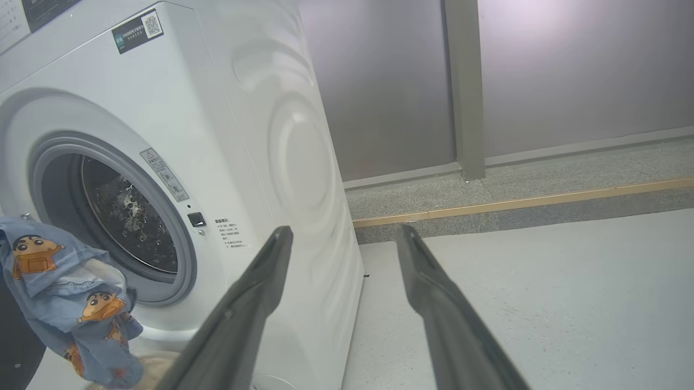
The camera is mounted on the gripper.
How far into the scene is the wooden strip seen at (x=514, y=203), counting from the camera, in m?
0.915 m.
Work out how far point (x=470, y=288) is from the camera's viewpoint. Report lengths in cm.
75.0 cm.
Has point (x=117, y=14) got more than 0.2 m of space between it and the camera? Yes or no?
Yes.
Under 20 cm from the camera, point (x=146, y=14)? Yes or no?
No.
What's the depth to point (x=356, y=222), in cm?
106.7 cm.
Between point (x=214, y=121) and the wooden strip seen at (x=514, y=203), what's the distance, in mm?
967 mm.
